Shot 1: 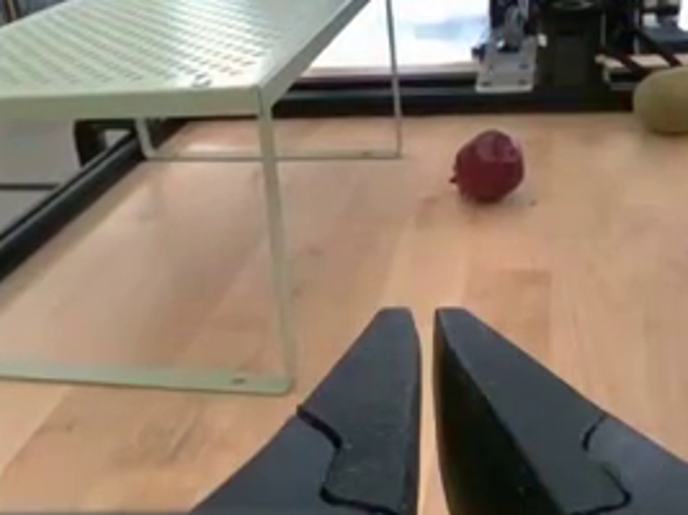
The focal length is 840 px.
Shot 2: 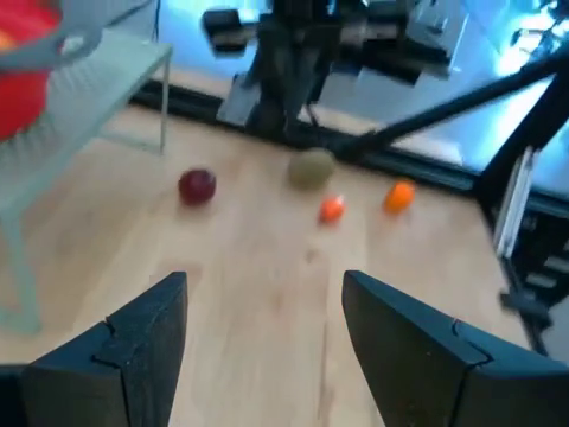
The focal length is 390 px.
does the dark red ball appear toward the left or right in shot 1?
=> Right
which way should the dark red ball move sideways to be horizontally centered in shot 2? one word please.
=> Right
